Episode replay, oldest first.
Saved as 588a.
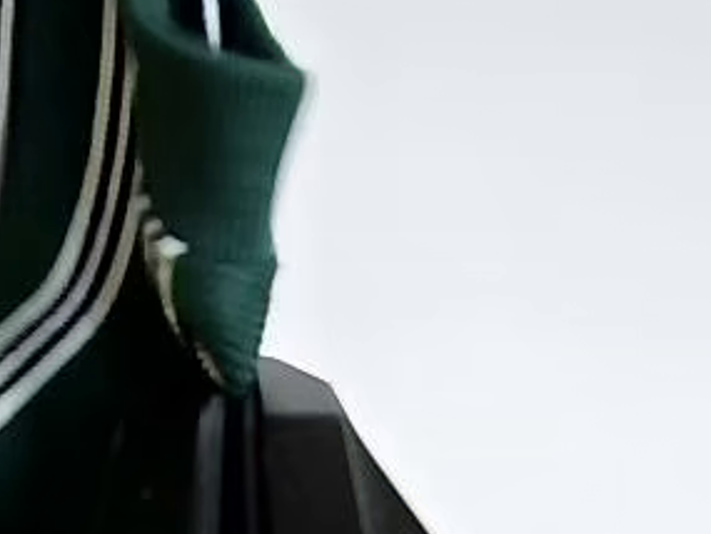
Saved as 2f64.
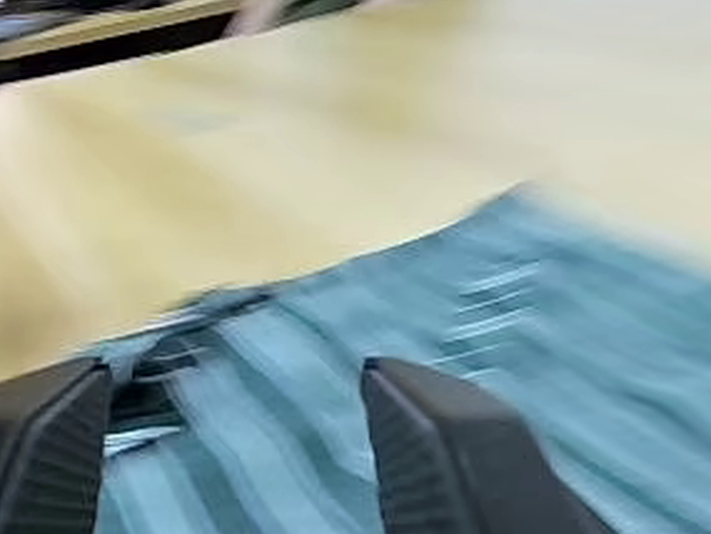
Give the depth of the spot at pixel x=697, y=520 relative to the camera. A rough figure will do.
21 centimetres.

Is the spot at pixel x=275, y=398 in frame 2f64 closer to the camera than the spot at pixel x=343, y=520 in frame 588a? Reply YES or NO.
NO.

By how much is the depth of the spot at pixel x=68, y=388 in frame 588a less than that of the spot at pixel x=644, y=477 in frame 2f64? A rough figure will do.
15 centimetres.

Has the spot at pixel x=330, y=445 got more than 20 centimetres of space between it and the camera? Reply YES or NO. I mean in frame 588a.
NO.

